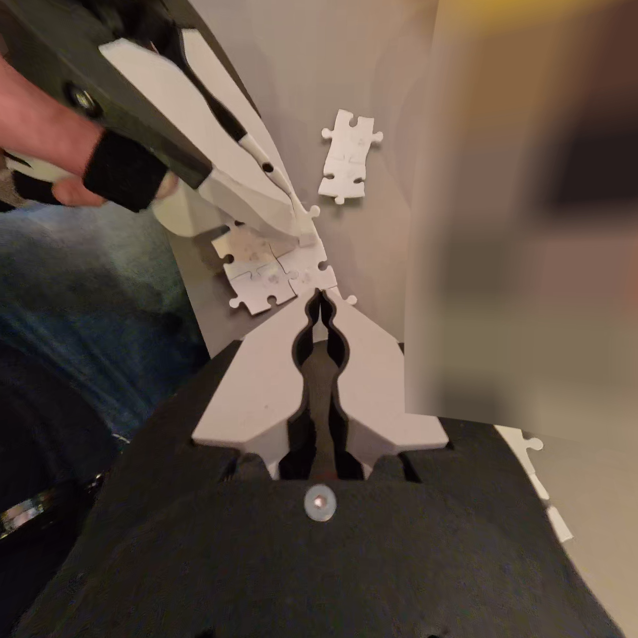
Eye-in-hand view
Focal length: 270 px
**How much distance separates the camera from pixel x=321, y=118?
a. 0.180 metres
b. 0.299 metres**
a

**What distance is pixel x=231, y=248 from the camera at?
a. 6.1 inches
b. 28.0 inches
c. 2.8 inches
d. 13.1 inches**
a

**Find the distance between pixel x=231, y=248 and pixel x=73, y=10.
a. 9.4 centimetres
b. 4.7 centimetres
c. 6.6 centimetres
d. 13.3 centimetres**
a

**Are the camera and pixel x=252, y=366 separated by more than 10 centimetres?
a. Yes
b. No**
b

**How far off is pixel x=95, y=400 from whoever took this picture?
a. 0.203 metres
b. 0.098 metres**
a

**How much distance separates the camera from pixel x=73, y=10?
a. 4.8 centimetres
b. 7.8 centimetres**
b

